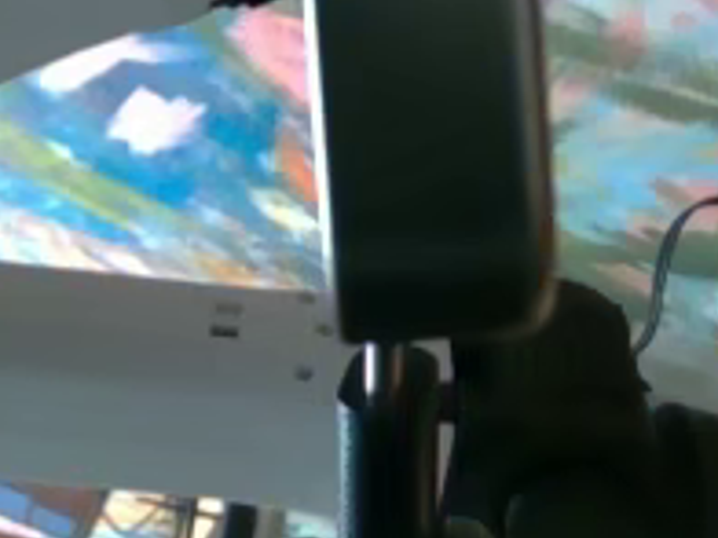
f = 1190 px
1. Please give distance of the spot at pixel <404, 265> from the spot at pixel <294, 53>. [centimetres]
111.0
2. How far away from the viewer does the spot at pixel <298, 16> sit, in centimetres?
110.0
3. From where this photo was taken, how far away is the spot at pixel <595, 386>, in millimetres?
349
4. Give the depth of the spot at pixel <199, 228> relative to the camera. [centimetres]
149.3
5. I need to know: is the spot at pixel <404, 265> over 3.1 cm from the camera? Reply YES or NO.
YES
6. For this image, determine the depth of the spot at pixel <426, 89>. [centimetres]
6.2
